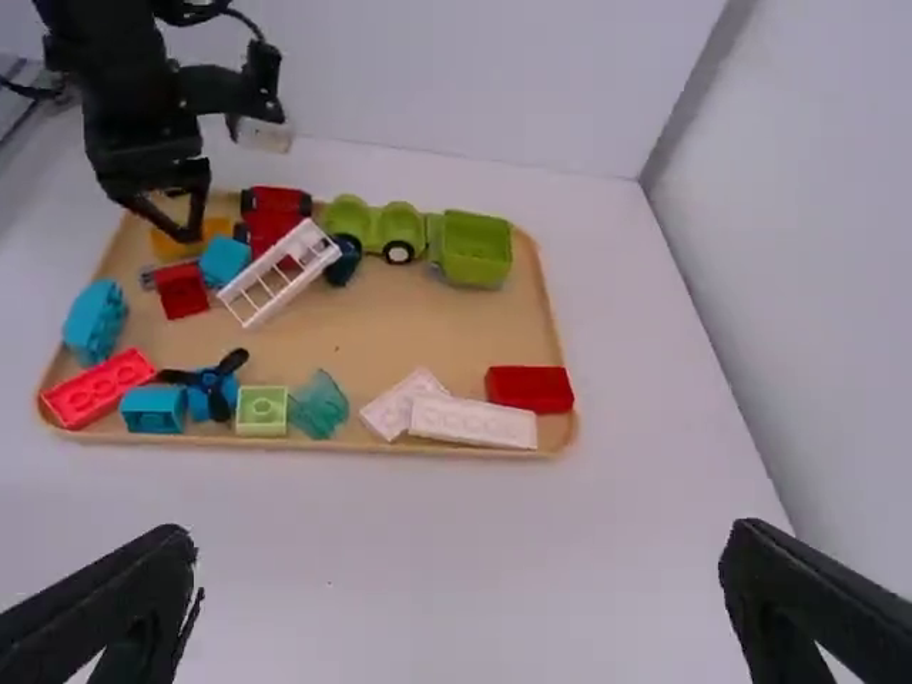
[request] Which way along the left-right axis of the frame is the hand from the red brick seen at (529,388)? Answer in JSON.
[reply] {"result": "left"}
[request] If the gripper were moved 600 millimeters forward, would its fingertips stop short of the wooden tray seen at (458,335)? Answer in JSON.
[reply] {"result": false}
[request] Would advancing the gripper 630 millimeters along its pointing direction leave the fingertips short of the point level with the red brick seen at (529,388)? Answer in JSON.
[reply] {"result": false}
